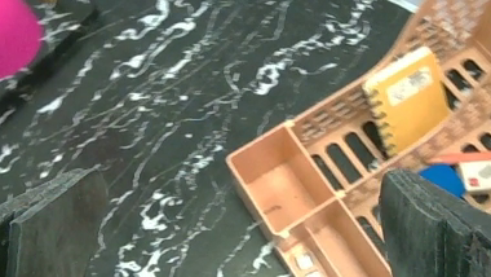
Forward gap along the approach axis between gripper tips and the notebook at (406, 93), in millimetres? 250 mm.
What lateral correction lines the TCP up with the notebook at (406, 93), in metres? It's 0.150 m to the right.
